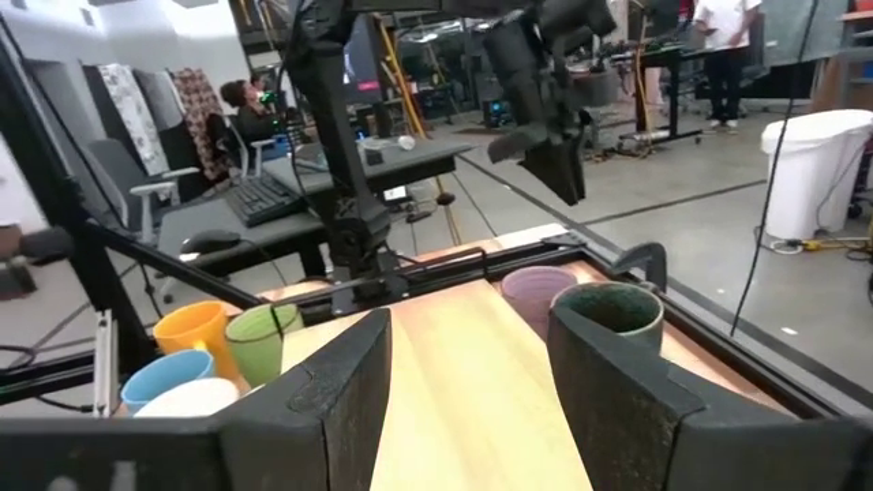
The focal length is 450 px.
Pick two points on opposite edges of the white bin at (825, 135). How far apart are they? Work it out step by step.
Real span ~ 69.2 cm
Opposite edges: (800, 240), (834, 110)
Span in pixels = sqrt((834 - 800)**2 + (240 - 110)**2) = 134 px
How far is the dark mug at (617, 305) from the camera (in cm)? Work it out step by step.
Real span ~ 9.0 cm
Opposite edges: (572, 286), (663, 325)
Span in pixels = sqrt((663 - 572)**2 + (325 - 286)**2) = 99 px
Distance from the camera = focal length * real span / span in pixels = 450 * 9.0 / 99 = 40.9 cm
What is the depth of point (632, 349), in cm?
8.1
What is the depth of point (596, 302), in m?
0.45
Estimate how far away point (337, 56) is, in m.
0.60
